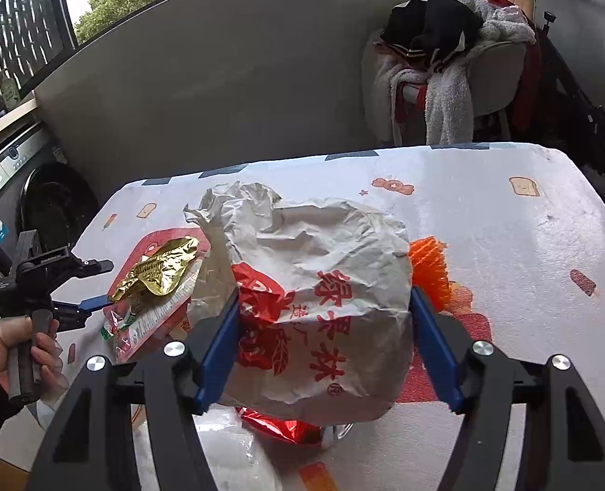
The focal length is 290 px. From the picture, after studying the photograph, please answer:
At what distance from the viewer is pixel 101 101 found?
2.709 feet

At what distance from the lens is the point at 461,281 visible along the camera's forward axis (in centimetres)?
24.3

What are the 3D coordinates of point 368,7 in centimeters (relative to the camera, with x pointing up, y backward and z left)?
(94.0, -82.7, -23.8)

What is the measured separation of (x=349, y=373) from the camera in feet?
0.347

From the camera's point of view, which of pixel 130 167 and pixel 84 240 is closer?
pixel 84 240

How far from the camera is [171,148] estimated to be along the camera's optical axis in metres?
1.077

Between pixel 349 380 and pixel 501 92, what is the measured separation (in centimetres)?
95.7

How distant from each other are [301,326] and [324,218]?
0.165 feet

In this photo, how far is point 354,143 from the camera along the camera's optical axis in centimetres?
125.1

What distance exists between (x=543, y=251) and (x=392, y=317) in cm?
25.4

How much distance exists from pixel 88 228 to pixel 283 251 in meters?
0.653

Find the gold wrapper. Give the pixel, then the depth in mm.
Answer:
[160,271], 322 mm

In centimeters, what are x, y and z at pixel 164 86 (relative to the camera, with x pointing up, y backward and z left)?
(59.1, -89.0, 54.5)

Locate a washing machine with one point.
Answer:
[24, 201]

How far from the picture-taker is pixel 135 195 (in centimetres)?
57.8

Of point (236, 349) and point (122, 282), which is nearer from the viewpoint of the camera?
point (236, 349)

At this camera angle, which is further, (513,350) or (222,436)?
(513,350)

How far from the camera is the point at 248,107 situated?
3.457 feet

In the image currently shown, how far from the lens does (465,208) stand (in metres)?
0.303

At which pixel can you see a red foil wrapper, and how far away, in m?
(281, 425), 0.161 m
